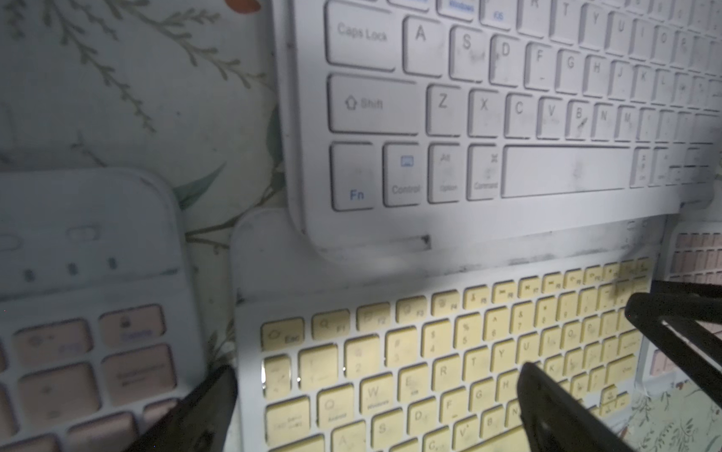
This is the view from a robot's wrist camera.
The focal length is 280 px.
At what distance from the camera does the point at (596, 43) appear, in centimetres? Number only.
10.7
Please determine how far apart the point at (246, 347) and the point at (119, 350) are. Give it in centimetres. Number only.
3.4
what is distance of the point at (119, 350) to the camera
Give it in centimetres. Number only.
8.8
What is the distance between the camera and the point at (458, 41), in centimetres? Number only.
8.7
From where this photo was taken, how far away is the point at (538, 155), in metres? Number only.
0.107
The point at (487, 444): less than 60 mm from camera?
no
